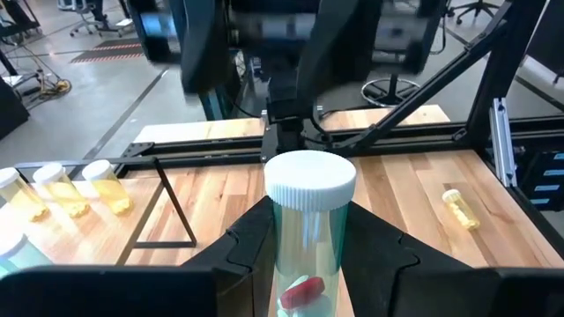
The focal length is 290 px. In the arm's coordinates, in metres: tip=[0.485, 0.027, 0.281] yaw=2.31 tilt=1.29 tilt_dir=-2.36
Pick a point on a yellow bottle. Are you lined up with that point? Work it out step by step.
Yellow bottle: at (49, 176)
Spot straight below the gripper: (310, 210)
Offset right in the image ≈ -0.264 m
Offset up in the image ≈ 0.148 m
Image right, in the arm's axes = (cos(yaw), sin(yaw)) = (cos(2.31), sin(2.31)) = (-0.674, 0.739)
Image up, in the arm's axes = (-sin(yaw), cos(yaw)) = (-0.739, -0.674)
Move = offset right · image right + offset up · image up = -0.264 · (-0.674, 0.739) + 0.148 · (-0.739, -0.674) = (0.069, -0.295) m
Target = tip + move = (0.485, 0.027) + (0.069, -0.295) = (0.554, -0.268) m
Length of the move = √(0.069² + (-0.295)²) = 0.303 m
Lined up (within 0.02 m)? 0.303 ≥ 0.02, so no
